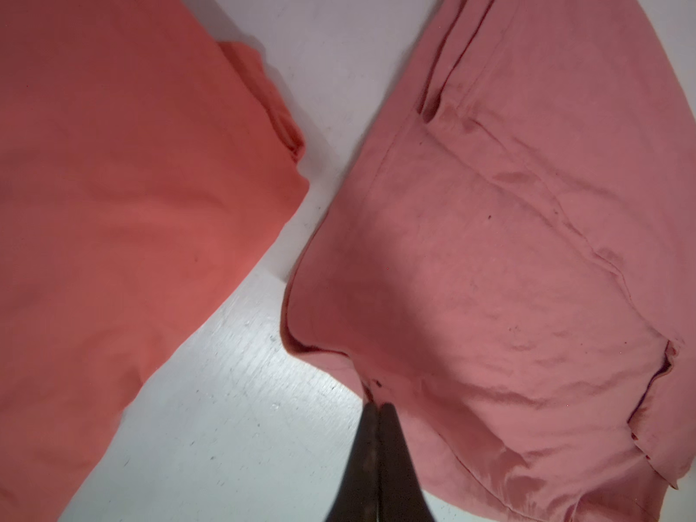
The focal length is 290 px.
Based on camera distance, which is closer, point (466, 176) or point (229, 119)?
point (229, 119)

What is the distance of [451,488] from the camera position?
24.4 cm

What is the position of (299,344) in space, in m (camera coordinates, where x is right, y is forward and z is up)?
(-0.028, 0.183, -0.047)

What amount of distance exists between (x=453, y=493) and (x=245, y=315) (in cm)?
22.8

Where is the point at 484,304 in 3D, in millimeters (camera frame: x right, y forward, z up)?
(104, 213, -31)

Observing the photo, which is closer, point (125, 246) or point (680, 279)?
point (125, 246)

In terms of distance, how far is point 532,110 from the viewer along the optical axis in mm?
181

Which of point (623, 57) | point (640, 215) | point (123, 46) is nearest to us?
point (123, 46)

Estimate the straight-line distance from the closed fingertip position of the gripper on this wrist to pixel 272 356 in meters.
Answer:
0.106

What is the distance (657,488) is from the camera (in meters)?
0.362

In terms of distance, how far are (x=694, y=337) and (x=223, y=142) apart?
500mm

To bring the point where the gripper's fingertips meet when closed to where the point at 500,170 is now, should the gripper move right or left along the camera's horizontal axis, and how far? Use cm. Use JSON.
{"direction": "right", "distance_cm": 9.3}

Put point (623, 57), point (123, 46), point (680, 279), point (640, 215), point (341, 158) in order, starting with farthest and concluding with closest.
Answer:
point (680, 279), point (640, 215), point (623, 57), point (341, 158), point (123, 46)

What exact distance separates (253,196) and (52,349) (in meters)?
0.106

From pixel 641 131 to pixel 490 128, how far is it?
0.145 metres

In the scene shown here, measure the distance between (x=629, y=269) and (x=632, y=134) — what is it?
0.360 ft

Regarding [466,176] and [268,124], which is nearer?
[268,124]

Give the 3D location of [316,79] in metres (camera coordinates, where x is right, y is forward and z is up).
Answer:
(-0.015, 0.150, 0.087)

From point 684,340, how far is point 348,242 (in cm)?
40.7

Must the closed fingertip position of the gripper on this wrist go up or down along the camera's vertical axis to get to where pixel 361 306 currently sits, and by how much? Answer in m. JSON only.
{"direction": "up", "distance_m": 0.022}

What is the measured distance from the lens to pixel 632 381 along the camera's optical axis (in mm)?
292

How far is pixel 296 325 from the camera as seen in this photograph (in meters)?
0.181

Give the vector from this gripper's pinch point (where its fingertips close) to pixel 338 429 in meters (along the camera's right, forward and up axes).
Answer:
(-0.015, 0.119, -0.064)

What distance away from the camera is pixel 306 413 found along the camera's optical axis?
20.3 centimetres

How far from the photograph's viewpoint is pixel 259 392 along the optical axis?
190 mm

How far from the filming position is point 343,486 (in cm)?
6.4

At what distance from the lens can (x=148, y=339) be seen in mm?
153
